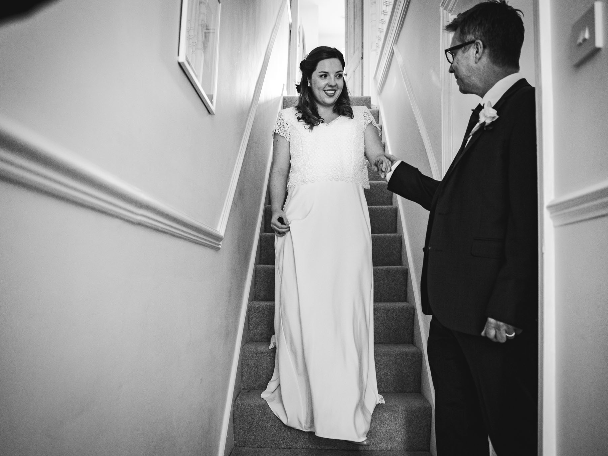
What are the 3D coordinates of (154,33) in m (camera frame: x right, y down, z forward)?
(-0.37, -0.48, 1.11)

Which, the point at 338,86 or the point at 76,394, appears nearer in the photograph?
the point at 76,394

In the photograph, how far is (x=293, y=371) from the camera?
2044 millimetres

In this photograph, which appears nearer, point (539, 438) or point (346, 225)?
point (539, 438)

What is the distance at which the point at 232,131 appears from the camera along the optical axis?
6.84 feet

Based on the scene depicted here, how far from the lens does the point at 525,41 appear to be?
79.8 inches

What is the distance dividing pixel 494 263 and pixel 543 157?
12.0 inches

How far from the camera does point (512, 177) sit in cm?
119

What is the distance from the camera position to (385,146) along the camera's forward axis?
3746 mm

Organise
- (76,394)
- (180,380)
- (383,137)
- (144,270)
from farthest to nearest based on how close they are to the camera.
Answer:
(383,137) > (180,380) > (144,270) > (76,394)

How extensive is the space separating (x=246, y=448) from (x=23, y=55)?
1.92 metres

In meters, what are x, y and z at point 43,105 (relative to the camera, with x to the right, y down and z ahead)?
(-0.38, -0.18, 0.66)

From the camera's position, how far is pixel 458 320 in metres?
1.28

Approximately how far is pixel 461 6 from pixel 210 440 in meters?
2.12

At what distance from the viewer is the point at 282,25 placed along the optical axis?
4.62 meters

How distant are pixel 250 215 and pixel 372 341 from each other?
1.06 meters

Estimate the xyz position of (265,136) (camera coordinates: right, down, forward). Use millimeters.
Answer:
(-290, -681, 3358)

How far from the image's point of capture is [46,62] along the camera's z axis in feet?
2.19

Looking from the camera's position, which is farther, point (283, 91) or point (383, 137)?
point (283, 91)

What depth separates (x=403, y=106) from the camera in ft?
10.1

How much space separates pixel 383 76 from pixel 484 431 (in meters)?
3.19

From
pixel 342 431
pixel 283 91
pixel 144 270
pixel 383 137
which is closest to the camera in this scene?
pixel 144 270

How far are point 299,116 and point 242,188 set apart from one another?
48cm
